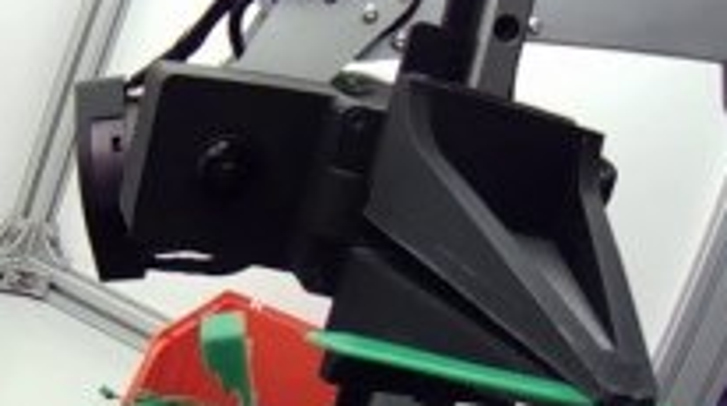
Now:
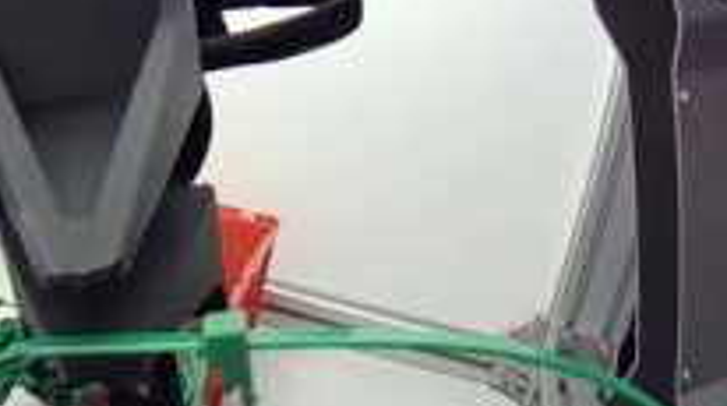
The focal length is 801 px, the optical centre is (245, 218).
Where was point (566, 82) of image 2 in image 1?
[652, 256]
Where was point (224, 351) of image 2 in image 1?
on the gripper
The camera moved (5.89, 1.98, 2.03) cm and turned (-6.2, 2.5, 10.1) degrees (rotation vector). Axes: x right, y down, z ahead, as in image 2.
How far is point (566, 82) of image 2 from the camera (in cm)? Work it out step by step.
Same point in image 1: (652, 256)
Lens distortion: too large to triangulate
Depth ≈ 71.7 cm
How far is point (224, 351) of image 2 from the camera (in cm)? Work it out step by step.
Same point in image 1: it moves with the camera, so can't triangulate
Depth ≈ 10.6 cm
